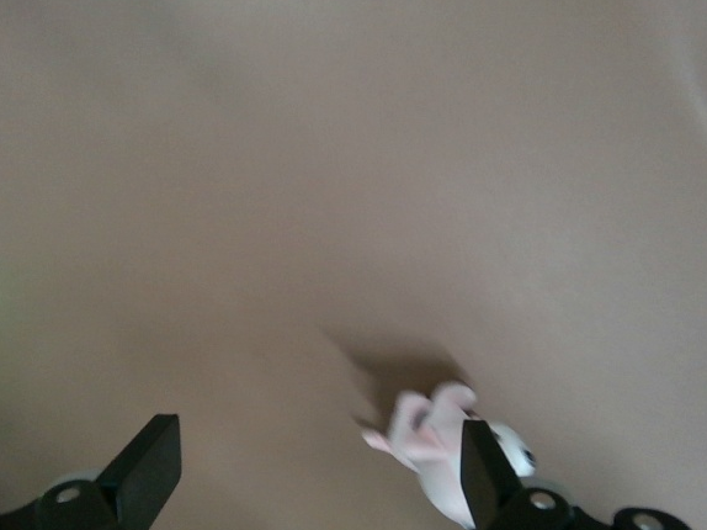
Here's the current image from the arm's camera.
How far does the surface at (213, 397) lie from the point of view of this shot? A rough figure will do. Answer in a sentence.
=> The surface at (213, 397) is at a depth of 59 centimeters.
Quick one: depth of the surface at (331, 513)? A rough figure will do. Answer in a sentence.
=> The surface at (331, 513) has a depth from the camera of 65 centimeters.
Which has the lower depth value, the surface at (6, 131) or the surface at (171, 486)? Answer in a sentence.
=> Weighing the surface at (6, 131) against the surface at (171, 486) for camera distance, the nearer is the surface at (171, 486).
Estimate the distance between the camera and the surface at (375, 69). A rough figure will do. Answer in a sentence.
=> By my estimate, the surface at (375, 69) is 47 centimeters from the camera.
